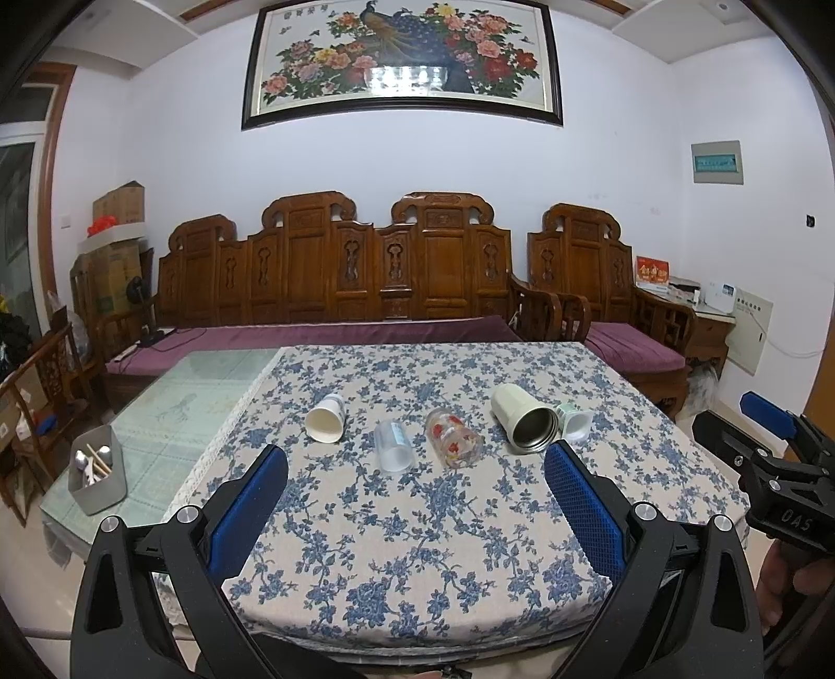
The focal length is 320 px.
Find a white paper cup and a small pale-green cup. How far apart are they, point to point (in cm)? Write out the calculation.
White paper cup: pixel (326, 419), depth: about 53.4 cm
Small pale-green cup: pixel (574, 420), depth: about 53.5 cm
Offset across the image: about 44.7 cm
Depth offset = 53.5 - 53.4 = 0.1 cm
Distance = sqrt(offset across the image^2 + depth offset^2) = sqrt(44.7^2 + 0.1^2) = 44.7 cm
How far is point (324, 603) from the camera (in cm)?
26.7
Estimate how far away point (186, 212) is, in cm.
145.0
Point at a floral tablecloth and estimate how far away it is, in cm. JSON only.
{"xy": [417, 532], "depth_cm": 37.1}
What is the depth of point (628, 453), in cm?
48.4
